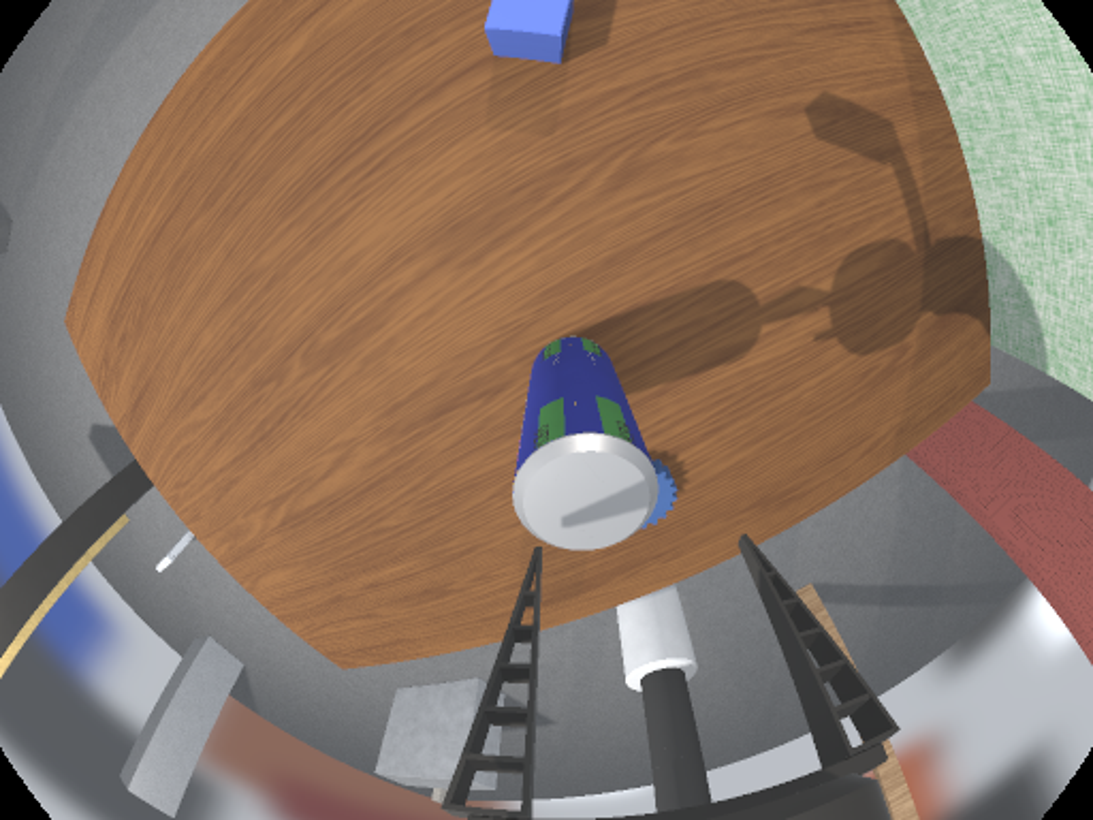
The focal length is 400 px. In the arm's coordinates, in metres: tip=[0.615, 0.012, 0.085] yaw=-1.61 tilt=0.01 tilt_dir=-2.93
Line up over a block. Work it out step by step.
Block: pixel (530, 28)
Going straight down, the gripper lands at: (640, 525)
Gap right in the image ≈ -0.040 m
Gap up in the image ≈ 0.217 m
Image right, in the arm's axes = (cos(yaw), sin(yaw)) = (cos(-1.61), sin(-1.61)) = (-0.039, -0.999)
Image up, in the arm's axes = (-sin(yaw), cos(yaw)) = (0.999, -0.039)
Move = gap right × image right + gap up × image up = -0.040 × (-0.039, -0.999) + 0.217 × (0.999, -0.039) = (0.218, 0.031) m
New position = tip + move = (0.615, 0.012) + (0.218, 0.031) = (0.833, 0.043) m
Length of the move = √(0.218² + 0.031²) = 0.220 m
Lined up to begin with (within 0.02 m)? 0.220 ≥ 0.02, so no
